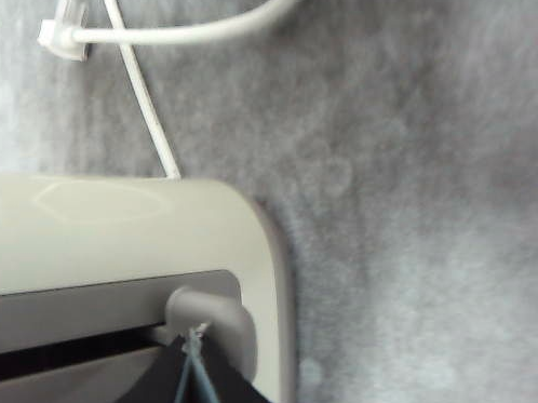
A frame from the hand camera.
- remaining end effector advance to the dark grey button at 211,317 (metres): 0.010
